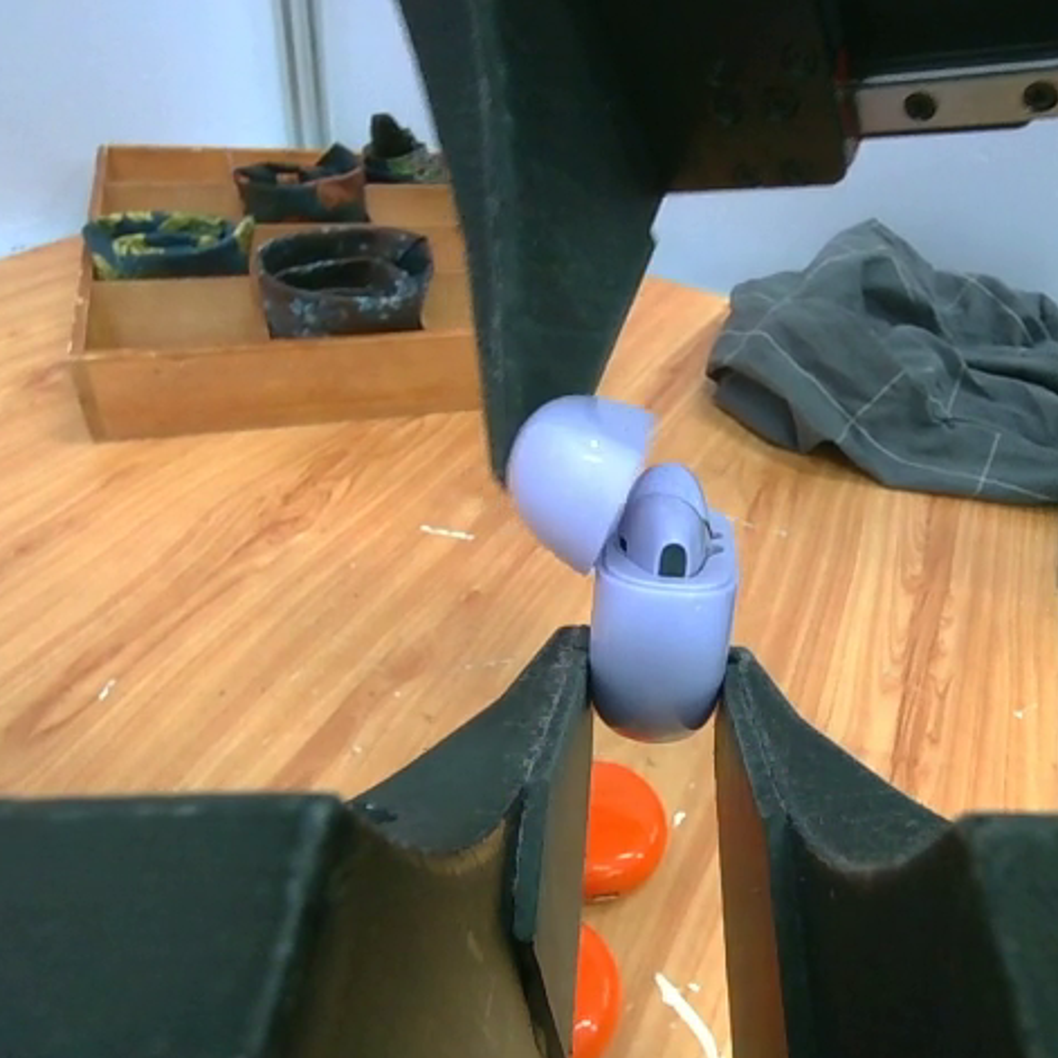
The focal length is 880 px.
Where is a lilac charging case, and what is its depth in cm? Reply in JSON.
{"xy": [657, 549], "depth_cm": 12.1}
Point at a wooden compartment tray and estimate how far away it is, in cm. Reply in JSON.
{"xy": [174, 358], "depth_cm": 43.2}
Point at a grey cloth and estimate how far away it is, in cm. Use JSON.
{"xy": [937, 376], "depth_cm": 53.6}
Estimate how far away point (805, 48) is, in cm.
14.3
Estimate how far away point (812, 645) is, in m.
0.397
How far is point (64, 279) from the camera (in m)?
0.578
